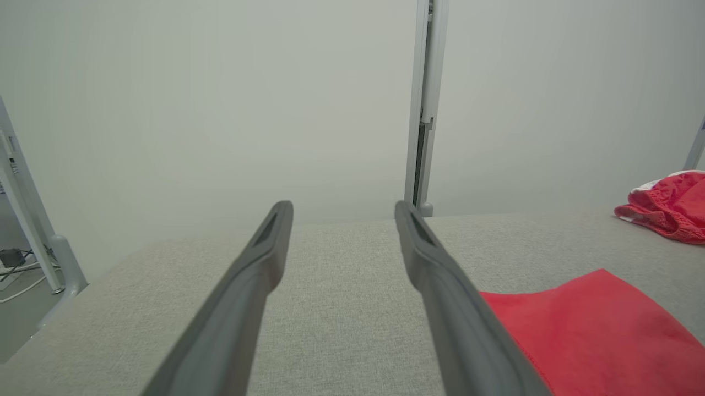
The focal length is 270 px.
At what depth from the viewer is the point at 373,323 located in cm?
26.8

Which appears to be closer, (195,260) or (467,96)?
(195,260)

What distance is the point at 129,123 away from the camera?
663mm

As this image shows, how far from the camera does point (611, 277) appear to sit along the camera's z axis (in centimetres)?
27.7

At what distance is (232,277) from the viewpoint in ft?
0.22

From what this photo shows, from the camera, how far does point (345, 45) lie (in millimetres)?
656

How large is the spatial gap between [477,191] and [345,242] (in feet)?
2.01

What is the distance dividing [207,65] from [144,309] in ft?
1.85

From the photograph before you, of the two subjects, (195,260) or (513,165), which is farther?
(513,165)

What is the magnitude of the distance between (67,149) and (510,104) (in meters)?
1.21

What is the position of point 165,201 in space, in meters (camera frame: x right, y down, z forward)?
(-0.520, 0.035, 0.748)

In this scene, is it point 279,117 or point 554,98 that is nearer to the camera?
point 279,117

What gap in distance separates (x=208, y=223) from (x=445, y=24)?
2.781ft

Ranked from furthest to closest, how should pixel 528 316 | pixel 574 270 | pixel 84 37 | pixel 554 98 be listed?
1. pixel 554 98
2. pixel 84 37
3. pixel 574 270
4. pixel 528 316

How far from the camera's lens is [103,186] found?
0.71 metres

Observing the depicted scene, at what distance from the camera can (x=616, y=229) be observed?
435 millimetres

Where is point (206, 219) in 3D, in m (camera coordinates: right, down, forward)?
(-0.419, 0.090, 0.782)

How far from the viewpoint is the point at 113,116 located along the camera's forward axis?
65.4 centimetres

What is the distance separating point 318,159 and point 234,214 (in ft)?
0.97

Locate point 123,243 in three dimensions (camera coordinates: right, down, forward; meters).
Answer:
(-0.673, 0.164, 0.780)

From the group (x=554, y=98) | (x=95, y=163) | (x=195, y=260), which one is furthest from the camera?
(x=554, y=98)

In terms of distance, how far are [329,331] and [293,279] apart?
0.312 feet

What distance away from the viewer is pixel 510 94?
0.75 m
